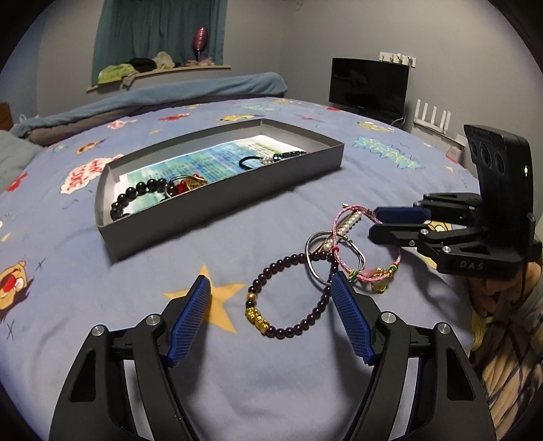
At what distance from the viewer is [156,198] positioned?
0.684 feet

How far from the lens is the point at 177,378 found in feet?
0.26

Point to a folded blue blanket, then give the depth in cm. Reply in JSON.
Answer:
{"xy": [204, 88], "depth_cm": 96.5}

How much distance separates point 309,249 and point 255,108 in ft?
2.48

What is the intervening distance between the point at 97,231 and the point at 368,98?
1735mm

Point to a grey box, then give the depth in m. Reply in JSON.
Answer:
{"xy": [217, 200], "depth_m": 0.173}

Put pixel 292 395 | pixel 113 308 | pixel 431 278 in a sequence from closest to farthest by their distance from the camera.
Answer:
1. pixel 292 395
2. pixel 113 308
3. pixel 431 278

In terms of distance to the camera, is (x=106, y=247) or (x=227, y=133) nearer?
(x=106, y=247)

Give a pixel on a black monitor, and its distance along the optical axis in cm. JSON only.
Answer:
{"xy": [370, 85], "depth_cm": 119.5}

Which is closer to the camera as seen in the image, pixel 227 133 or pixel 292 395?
pixel 292 395

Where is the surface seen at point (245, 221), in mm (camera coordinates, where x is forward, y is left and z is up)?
(177, 22, 3)

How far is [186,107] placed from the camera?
2.802ft

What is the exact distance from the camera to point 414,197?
230mm

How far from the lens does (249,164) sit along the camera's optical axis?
0.28m

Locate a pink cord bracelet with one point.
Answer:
(367, 268)

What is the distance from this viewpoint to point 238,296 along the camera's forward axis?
125 millimetres

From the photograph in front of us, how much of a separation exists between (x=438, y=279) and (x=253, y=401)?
178 mm

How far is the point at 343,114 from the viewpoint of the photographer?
2.447ft

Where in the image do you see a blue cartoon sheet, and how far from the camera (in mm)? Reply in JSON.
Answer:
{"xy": [238, 373], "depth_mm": 90}

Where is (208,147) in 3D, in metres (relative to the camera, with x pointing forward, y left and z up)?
(0.326, 0.107, 0.130)

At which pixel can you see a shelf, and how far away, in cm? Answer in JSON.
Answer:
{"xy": [160, 71], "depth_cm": 151.1}

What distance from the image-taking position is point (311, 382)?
8.7cm

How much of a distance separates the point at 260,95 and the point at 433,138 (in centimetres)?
115.0
